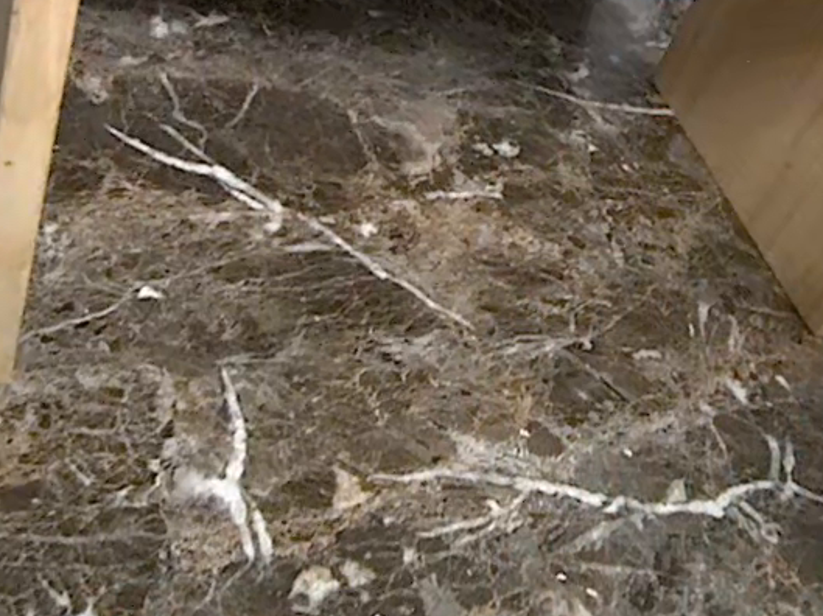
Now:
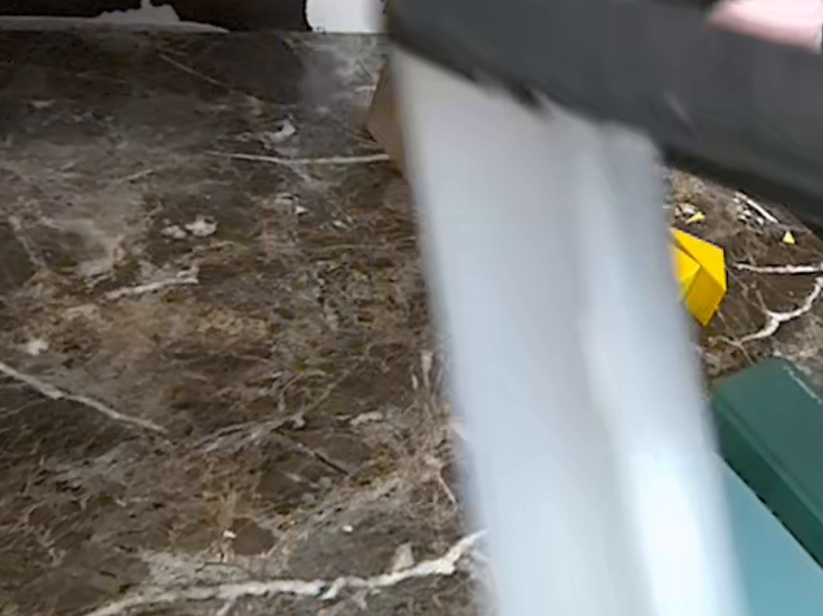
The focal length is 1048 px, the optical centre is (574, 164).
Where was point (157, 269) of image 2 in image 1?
[468, 180]
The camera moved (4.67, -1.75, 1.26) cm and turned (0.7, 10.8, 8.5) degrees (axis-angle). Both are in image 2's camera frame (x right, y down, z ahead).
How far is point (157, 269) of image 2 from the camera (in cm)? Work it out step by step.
Same point in image 1: (468, 180)
Lens distortion: small
With the camera's turn undone = (468, 180) rotated by (-0.7, -10.8, -8.5) degrees = (267, 225)
Shift in x = 267 - 157 = 110 px
Pixels from centre = 267 - 574 = -307 px
Depth = (focal length · move right - pixels from centre · move ahead) / shift = (1048 · 4.67 - (-307) · 1.26) / 110 = (4894.16 - (-386.82)) / 110 = 5280.98 / 110 = 48.0 cm
